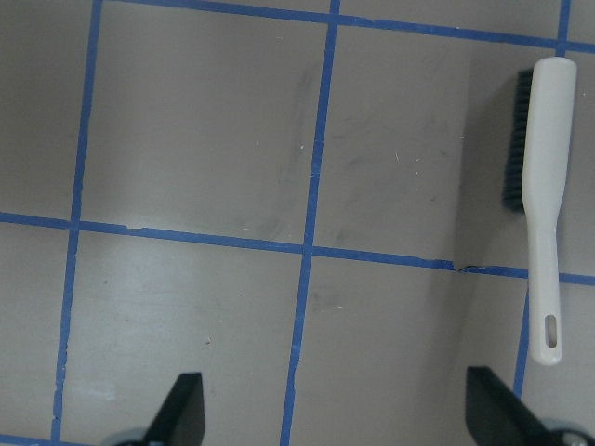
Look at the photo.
Please tell me the depth of the brush at (544, 186) as seen from the camera. Give it in cm. Answer in JSON. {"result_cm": 39.6}
what depth is the point at (382, 216) at
Give it in cm. Answer in JSON. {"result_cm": 44.8}
Find the depth of the point at (515, 203). Give it in cm. Answer in JSON. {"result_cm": 44.7}
how far away is the point at (54, 246) from the camera in this shot
Give it in cm. Answer in JSON. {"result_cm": 45.1}
What's the z-distance of the point at (59, 360) from the camera? Give it in cm. Answer in JSON. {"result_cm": 45.7}
Distance of the point at (317, 298) from camera < 90 cm? Answer in JSON. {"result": true}
The point at (371, 116) closer than 68 cm to the lens? Answer in JSON. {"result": true}
